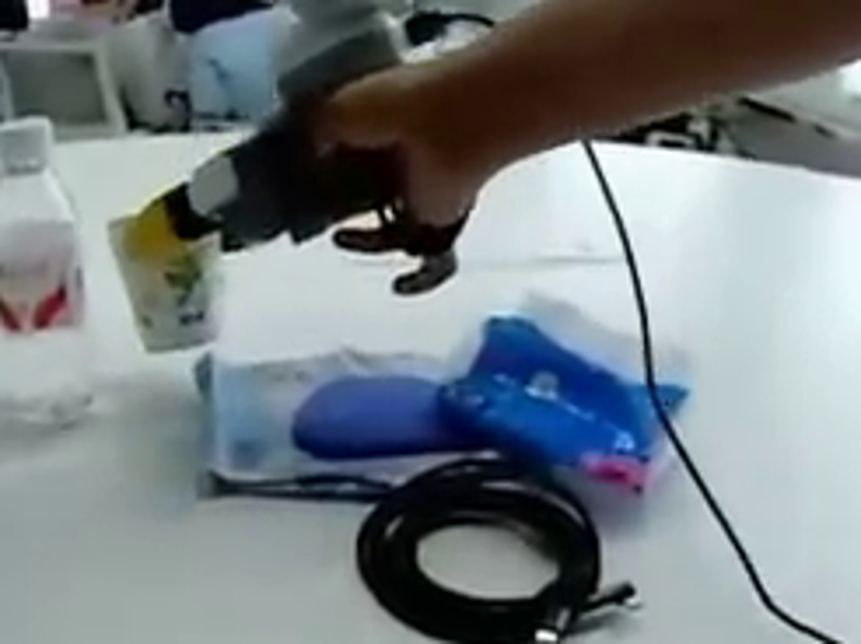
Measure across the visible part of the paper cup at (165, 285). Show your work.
Real size: about 5.5 cm
Endpoints: (124, 285), (218, 285)
Size in pixels = 218 - 124 = 94 px
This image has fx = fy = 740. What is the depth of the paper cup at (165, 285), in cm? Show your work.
Distance from the camera = focal length * real size / size in pixels = 740 * 5.5 / 94 = 43.3 cm
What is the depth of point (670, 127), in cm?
262.7
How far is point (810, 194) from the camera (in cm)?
116.0
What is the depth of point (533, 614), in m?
0.306
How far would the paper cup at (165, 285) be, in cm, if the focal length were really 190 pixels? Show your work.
Distance from the camera = focal length * real size / size in pixels = 190 * 5.5 / 94 = 11.1 cm
